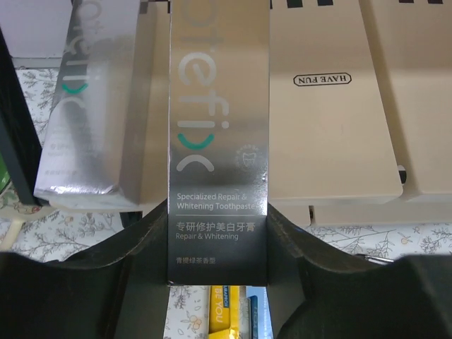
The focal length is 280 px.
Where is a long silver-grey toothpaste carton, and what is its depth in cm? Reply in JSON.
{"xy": [93, 152], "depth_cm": 14.4}
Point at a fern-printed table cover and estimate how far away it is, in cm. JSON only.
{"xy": [63, 233], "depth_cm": 40.1}
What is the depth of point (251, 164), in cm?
11.7
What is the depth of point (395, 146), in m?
0.185
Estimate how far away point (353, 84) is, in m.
0.198
